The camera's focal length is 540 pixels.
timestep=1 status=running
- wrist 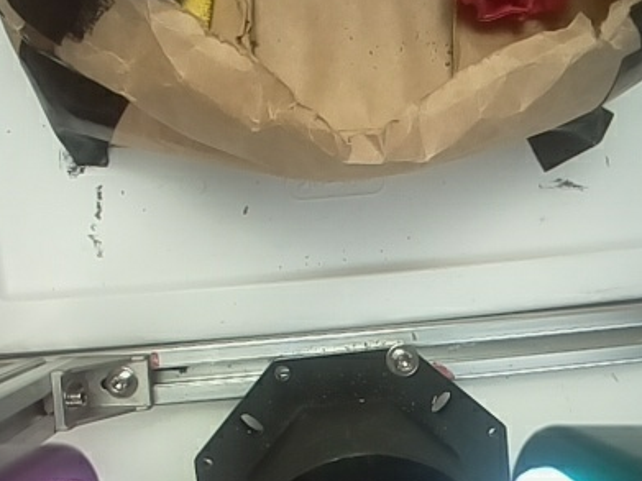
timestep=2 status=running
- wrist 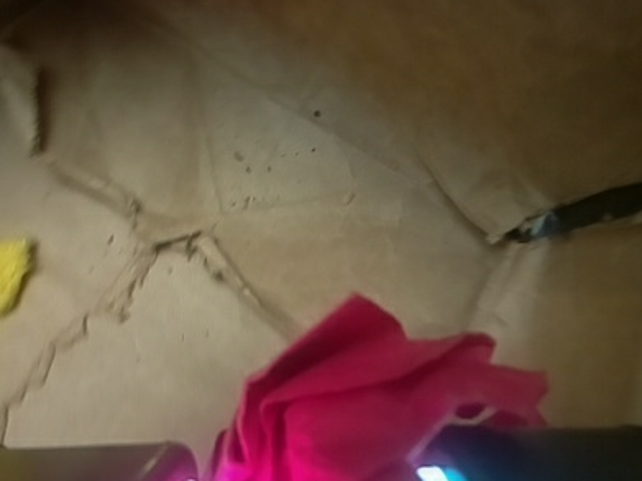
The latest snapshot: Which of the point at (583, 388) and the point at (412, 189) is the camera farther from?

the point at (412, 189)

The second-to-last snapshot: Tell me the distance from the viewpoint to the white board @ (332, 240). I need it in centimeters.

28.3cm

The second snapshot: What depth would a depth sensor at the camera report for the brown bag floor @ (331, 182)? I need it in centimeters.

16.5cm

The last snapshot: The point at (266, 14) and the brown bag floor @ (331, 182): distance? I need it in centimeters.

5.2cm

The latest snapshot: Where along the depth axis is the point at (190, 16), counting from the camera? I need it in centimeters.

16.0cm

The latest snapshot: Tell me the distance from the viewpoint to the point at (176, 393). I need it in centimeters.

14.2cm

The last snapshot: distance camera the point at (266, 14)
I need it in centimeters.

15.9cm

